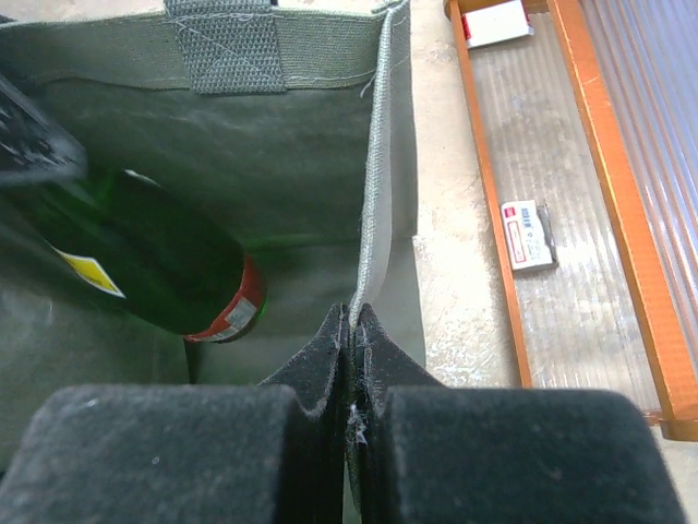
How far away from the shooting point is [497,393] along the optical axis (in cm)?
3.4

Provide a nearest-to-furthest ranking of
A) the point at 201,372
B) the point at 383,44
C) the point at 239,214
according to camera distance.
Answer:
1. the point at 383,44
2. the point at 239,214
3. the point at 201,372

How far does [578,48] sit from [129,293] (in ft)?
1.109

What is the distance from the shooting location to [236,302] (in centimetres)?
24.7

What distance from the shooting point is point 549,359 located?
39.5 cm

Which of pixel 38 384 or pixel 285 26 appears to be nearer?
pixel 285 26

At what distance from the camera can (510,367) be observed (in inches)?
15.59

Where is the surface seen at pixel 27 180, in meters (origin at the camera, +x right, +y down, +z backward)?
(-0.116, -0.031, -0.150)

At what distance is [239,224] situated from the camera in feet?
1.138

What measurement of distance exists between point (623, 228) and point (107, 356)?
336 millimetres

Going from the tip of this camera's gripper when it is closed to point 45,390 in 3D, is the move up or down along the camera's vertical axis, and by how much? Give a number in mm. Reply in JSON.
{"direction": "down", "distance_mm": 49}

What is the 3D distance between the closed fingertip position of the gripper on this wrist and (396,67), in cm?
9.1

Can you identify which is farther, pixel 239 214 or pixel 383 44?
pixel 239 214

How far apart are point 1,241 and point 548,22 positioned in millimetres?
579

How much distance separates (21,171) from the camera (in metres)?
0.147

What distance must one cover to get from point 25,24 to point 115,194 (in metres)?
0.066

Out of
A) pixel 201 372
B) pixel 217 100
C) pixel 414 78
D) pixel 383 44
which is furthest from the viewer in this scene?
pixel 414 78

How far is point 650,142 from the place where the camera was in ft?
1.442

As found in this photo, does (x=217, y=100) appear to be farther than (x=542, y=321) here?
No

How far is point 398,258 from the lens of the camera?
428 mm

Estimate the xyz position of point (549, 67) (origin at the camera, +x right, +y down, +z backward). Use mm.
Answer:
(225, -234, -494)

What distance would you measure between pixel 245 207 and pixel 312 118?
130 mm

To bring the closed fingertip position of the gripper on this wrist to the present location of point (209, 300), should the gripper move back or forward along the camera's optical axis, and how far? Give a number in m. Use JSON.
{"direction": "forward", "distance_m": 0.081}

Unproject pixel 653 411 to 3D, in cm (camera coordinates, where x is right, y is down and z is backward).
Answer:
(25.3, 12.1, -35.9)

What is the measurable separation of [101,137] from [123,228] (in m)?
0.059

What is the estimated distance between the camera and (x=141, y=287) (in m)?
0.201

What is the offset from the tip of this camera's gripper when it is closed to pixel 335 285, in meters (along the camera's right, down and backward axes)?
(-0.019, 0.001, -0.265)
